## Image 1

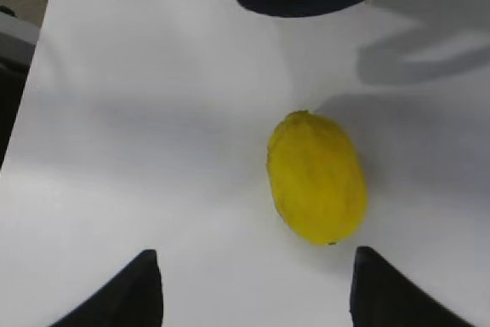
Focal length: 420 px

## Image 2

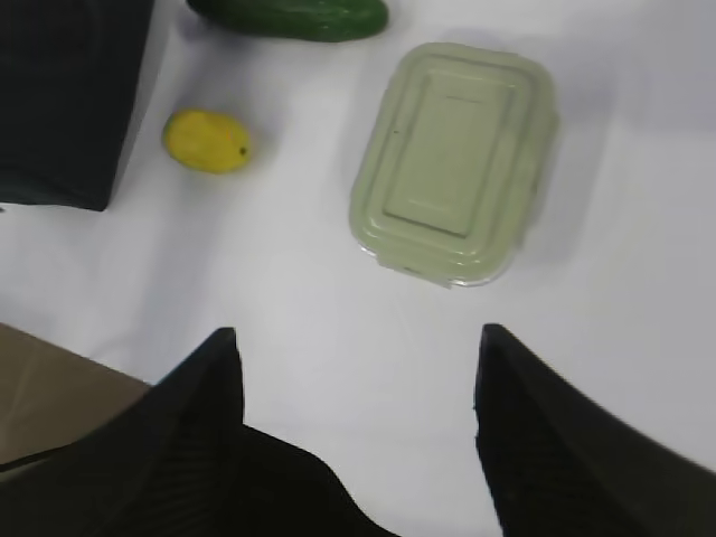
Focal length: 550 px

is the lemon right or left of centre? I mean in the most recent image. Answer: left
